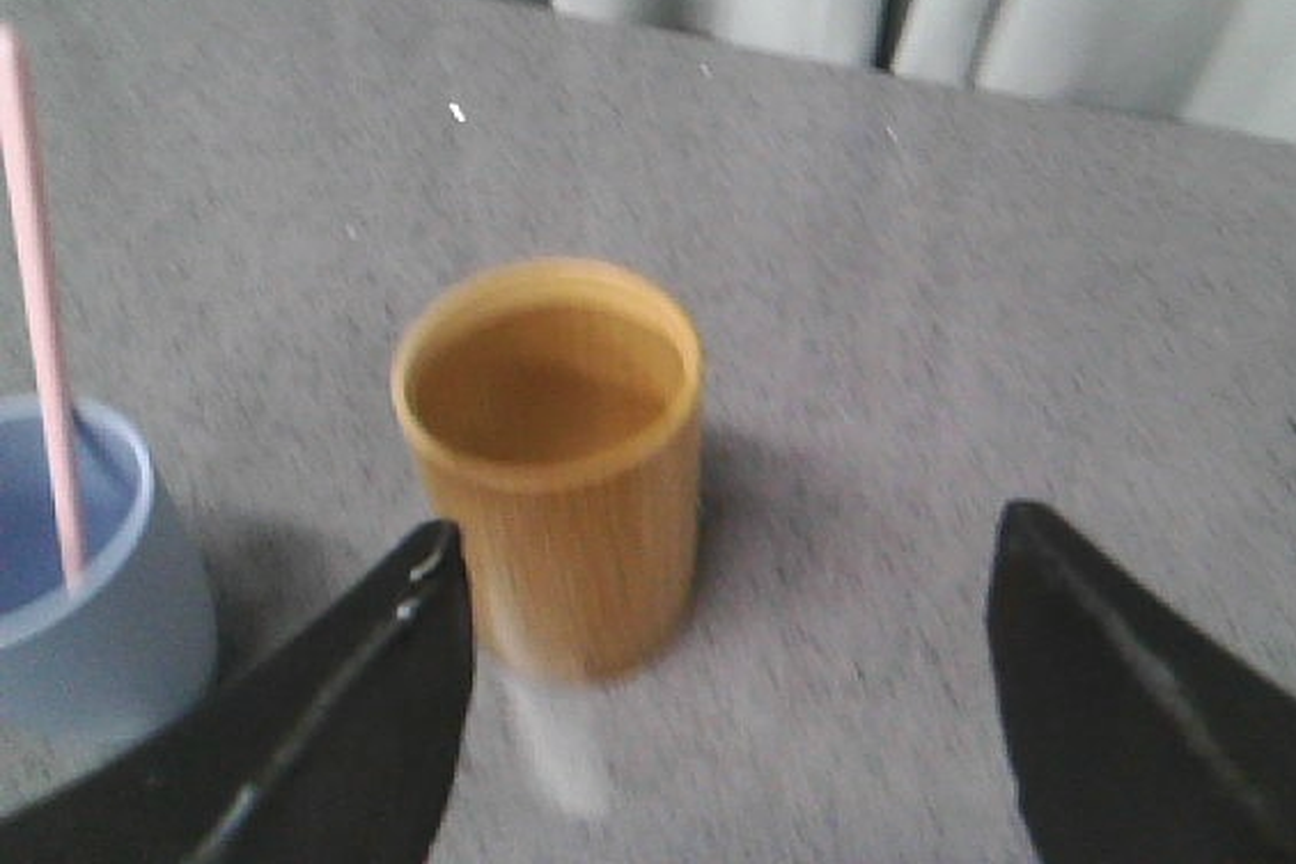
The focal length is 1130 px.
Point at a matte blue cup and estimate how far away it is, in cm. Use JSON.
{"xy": [108, 658], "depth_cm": 30.3}
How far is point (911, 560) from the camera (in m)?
0.413
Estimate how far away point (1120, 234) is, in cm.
53.2
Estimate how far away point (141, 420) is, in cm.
44.4
